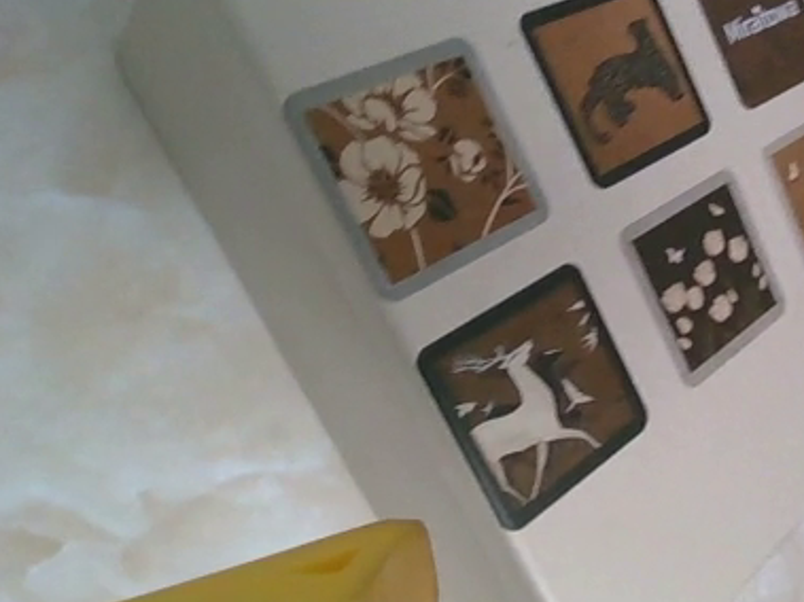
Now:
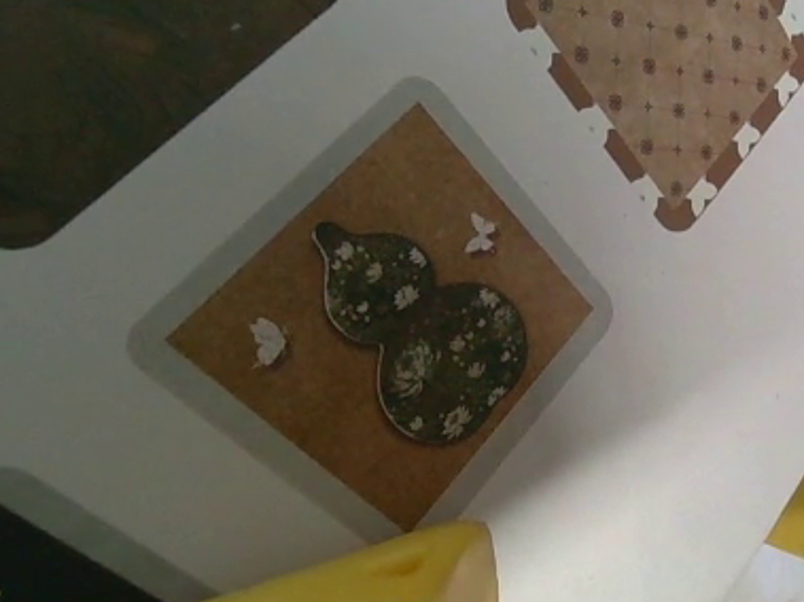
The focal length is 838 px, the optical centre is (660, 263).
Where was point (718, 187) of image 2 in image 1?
out of view
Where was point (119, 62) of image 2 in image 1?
[775, 65]
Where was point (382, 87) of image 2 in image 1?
out of view
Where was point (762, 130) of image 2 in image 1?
out of view
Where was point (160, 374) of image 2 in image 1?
[767, 165]
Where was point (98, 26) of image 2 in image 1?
[773, 53]
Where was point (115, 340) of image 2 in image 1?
[760, 148]
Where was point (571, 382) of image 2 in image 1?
out of view
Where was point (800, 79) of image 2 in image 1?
out of view
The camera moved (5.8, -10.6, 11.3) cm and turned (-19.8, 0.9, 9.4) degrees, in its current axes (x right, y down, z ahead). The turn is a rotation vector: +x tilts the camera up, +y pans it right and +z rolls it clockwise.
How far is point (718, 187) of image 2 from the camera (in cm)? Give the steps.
Same point in image 1: out of view, so can't triangulate
Estimated depth ≈ 11.5 cm
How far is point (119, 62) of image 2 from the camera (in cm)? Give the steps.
Same point in image 1: (775, 65)
Lens distortion: small
Corrected for the turn = (775, 65) rotated by (19.8, -0.9, -9.4) degrees = (714, -300)
Parallax in x = 714 - 119 = 595 px
Pixels from centre = 714 - 660 = 54 px
Depth = (focal length · move right - pixels from centre · move ahead) / parallax = (838 · 5.8 - 54 · 11.3) / 595 = (4860.4 - 610.2) / 595 = 4250.2 / 595 = 7.1 cm
